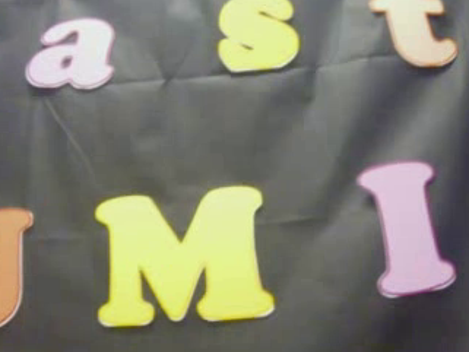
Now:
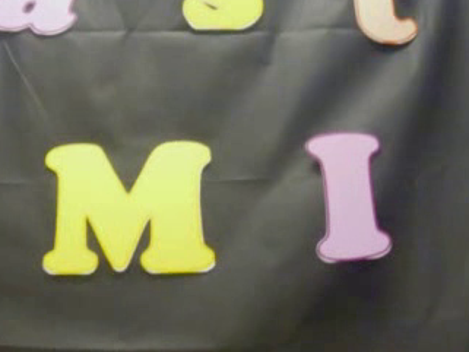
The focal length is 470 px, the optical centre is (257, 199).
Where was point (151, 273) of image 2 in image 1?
[209, 321]
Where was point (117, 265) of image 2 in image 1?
[174, 314]
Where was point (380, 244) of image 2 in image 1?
[444, 274]
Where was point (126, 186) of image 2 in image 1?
[178, 235]
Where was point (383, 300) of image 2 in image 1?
[452, 331]
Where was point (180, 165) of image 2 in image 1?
[231, 210]
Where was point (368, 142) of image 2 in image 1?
[422, 170]
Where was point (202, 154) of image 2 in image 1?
[253, 197]
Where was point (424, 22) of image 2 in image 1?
[463, 41]
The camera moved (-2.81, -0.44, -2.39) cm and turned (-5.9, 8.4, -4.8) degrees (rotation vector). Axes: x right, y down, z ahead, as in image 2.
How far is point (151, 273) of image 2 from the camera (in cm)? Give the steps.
Same point in image 1: (209, 321)
Lens distortion: too large to triangulate
Estimated depth ≈ 90.7 cm
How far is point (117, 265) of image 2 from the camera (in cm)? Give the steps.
Same point in image 1: (174, 314)
Lens distortion: too large to triangulate
Estimated depth ≈ 90.2 cm
